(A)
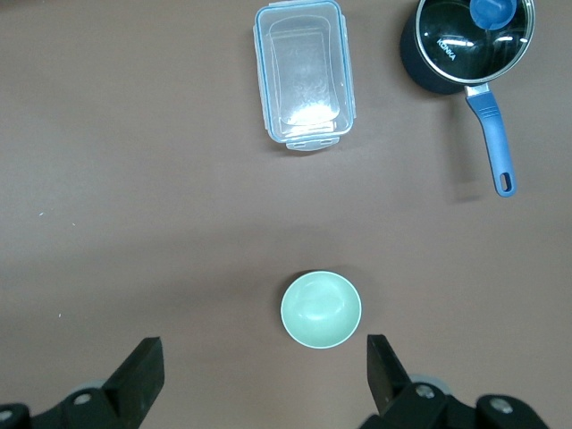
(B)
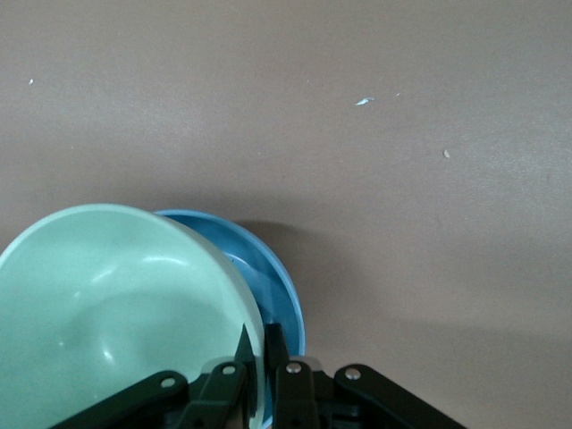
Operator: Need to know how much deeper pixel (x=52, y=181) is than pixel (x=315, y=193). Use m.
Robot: 0.033
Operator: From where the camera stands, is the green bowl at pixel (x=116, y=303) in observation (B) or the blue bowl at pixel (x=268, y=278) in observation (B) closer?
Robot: green bowl
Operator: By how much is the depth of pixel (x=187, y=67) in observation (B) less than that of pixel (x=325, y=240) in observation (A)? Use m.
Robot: 0.386
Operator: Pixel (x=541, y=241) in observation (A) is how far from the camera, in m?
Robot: 0.609
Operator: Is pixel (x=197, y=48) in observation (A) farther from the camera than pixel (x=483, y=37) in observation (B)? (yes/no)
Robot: Yes
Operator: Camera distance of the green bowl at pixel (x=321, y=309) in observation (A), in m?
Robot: 0.617
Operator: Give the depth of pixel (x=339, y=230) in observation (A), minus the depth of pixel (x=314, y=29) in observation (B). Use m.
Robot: 0.400
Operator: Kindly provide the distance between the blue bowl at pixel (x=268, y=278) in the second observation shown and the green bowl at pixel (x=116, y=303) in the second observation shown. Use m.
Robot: 0.077
